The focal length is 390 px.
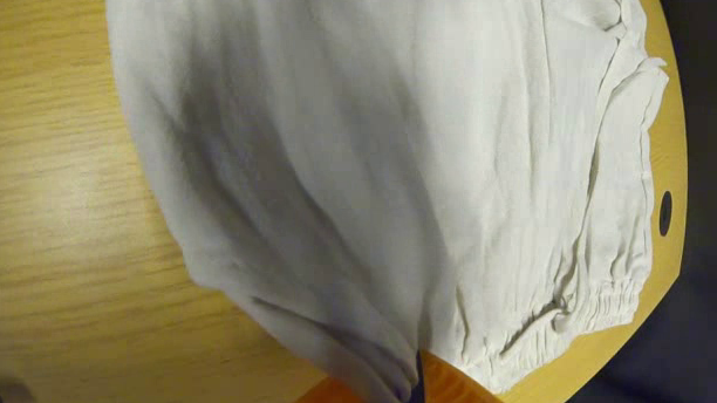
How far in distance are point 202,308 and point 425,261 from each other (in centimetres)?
8.8

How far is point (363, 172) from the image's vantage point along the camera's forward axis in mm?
134

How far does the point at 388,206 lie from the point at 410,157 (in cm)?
2.4

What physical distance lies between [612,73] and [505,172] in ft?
0.489

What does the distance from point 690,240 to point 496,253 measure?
1.551 feet

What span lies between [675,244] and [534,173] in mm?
398

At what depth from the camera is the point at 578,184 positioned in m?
0.198

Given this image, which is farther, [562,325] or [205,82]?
[562,325]

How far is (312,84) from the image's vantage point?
0.122 metres

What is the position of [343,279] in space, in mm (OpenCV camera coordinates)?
(-5, 31, 129)

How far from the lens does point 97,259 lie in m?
0.100

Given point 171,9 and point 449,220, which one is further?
point 449,220

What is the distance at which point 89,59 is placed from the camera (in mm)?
90

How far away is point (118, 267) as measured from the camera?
104 millimetres

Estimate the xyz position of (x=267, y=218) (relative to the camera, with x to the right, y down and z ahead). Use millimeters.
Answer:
(-29, 6, 118)

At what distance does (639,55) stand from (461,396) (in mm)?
321

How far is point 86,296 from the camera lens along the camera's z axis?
98mm

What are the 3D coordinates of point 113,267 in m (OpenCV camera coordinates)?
(-0.082, 0.025, 0.103)

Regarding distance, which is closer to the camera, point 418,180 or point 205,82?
point 205,82

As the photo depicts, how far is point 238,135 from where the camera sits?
0.113 m

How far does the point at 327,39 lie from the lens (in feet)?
0.404
